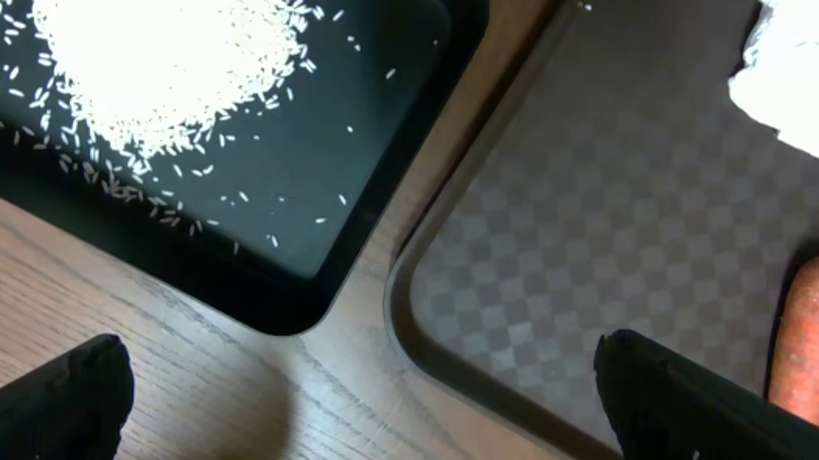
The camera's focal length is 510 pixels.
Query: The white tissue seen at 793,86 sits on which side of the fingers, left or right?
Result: Right, that's it.
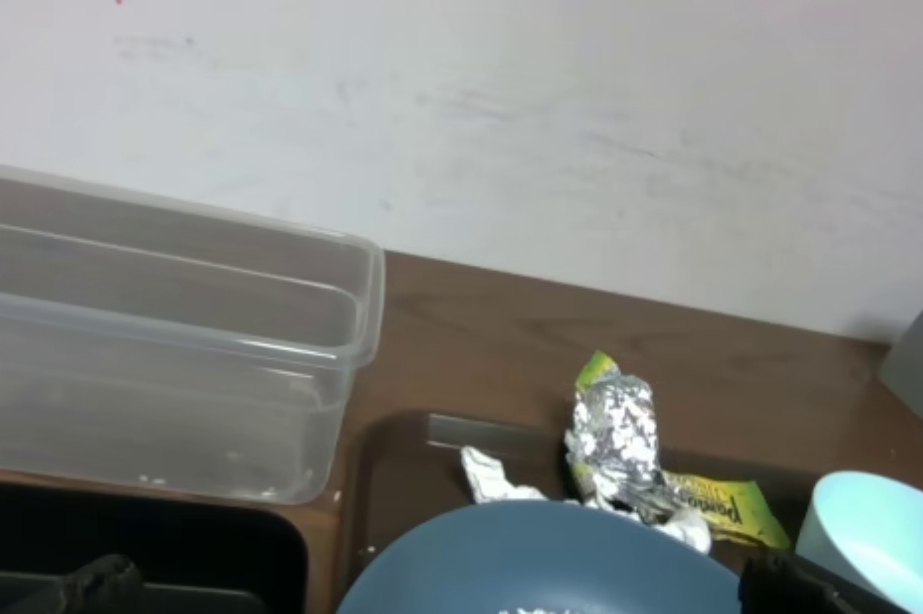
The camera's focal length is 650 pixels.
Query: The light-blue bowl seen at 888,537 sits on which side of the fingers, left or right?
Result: Right, that's it.
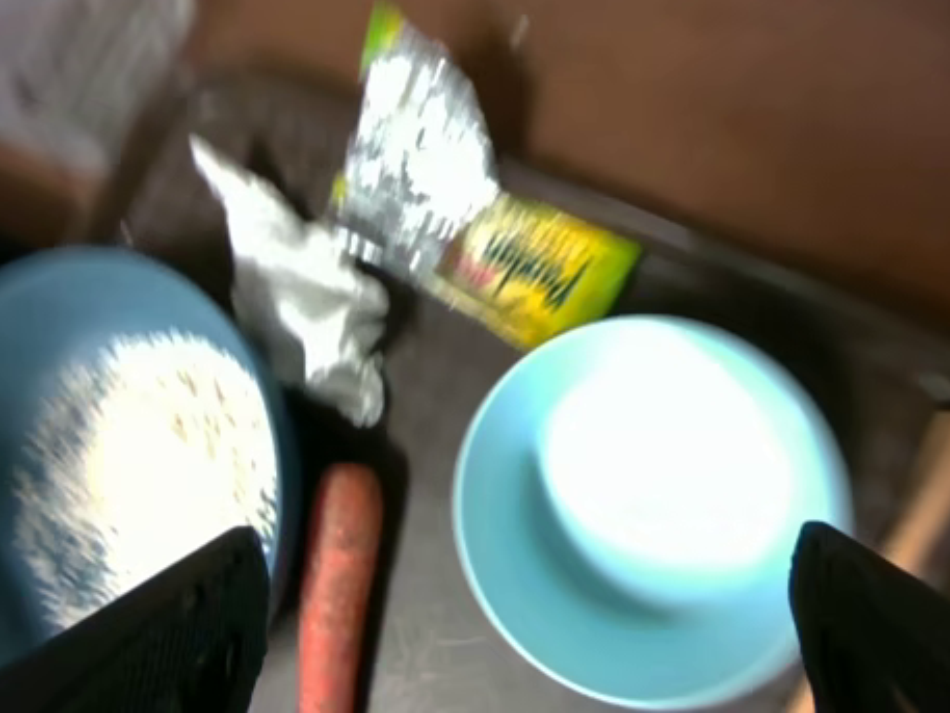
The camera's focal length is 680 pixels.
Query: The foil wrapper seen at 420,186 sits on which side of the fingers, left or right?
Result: Left, that's it.
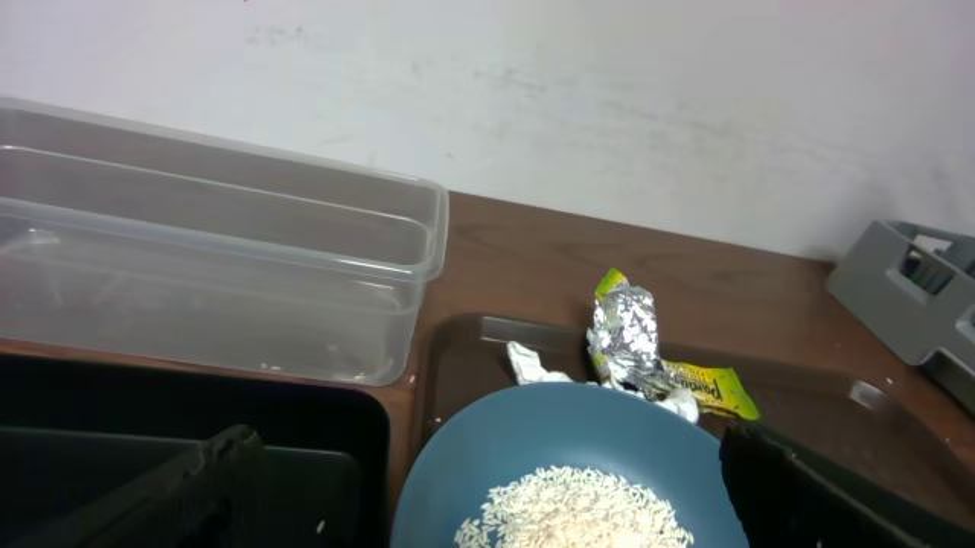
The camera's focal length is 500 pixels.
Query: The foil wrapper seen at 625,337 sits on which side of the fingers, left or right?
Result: Right, that's it.
